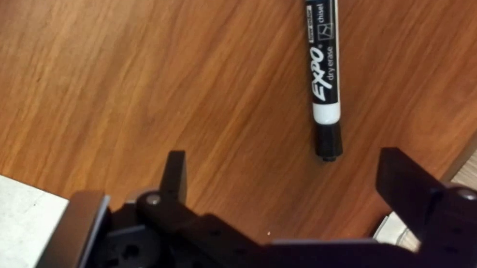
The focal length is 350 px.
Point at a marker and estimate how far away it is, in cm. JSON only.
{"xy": [323, 50], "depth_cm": 21.4}
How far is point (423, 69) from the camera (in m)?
0.235
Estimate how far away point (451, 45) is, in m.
0.231
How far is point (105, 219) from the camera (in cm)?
10.6
